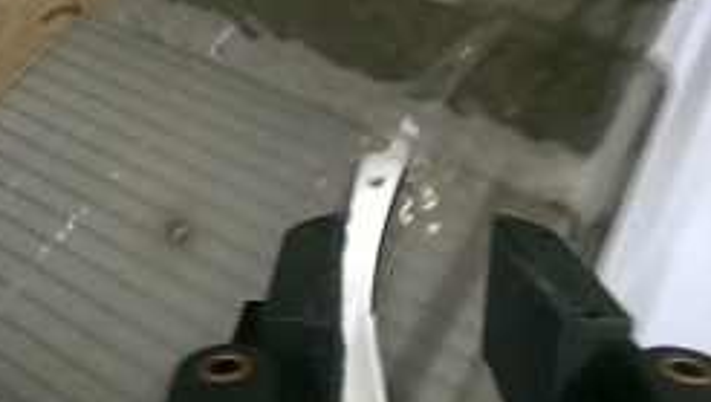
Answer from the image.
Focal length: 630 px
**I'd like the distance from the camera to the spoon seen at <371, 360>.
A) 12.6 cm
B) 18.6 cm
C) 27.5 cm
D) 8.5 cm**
B

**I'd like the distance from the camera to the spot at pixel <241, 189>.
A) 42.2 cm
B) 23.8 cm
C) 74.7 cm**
B

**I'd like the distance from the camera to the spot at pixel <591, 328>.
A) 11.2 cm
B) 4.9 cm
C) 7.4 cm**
C

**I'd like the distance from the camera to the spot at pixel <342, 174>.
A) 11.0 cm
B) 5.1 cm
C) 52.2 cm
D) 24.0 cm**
D

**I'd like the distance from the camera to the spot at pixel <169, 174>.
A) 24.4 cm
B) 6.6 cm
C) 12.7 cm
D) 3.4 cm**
A

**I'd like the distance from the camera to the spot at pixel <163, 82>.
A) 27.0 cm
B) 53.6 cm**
A

